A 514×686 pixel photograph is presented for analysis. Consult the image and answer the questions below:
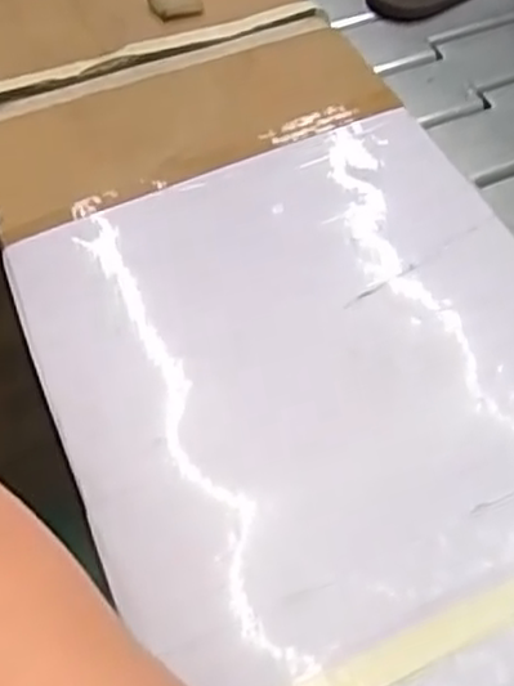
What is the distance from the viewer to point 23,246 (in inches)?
19.00

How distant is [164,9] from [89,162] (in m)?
0.150

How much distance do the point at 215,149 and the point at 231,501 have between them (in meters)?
0.214

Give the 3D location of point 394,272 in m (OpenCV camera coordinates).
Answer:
(0.071, -0.036, 0.450)

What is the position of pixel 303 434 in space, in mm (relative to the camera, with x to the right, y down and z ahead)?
(21, 41, 407)

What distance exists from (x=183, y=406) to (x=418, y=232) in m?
0.155

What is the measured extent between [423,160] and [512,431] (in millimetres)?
178

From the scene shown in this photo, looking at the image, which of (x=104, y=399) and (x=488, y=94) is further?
(x=488, y=94)

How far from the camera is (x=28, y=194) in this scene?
19.74 inches

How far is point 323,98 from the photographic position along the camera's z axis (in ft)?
1.748

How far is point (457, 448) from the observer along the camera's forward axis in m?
0.393

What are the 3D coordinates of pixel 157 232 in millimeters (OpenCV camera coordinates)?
(-53, -60, 479)

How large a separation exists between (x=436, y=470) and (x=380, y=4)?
42.6 cm

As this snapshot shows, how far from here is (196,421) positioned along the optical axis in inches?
16.34

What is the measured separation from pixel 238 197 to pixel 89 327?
0.362ft

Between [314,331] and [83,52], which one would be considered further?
[83,52]

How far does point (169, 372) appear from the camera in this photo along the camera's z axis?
0.430 meters

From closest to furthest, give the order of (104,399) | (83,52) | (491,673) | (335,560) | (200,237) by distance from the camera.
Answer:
(491,673) < (335,560) < (104,399) < (200,237) < (83,52)

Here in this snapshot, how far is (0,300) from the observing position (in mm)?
864

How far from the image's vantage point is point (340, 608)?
14.07 inches

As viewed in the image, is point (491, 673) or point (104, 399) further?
point (104, 399)

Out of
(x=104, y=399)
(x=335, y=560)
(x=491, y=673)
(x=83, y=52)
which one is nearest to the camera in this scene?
(x=491, y=673)

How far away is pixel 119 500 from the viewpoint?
39.7 centimetres
